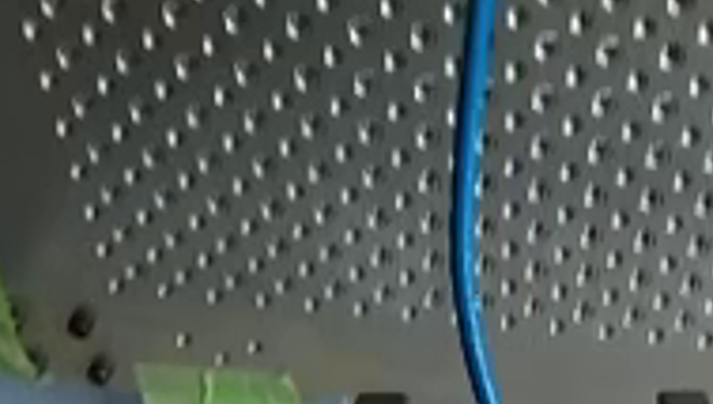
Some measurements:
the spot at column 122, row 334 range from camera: 0.502 m
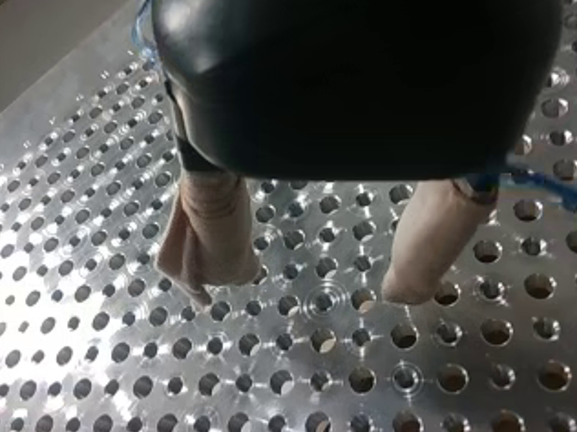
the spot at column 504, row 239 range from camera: 0.185 m
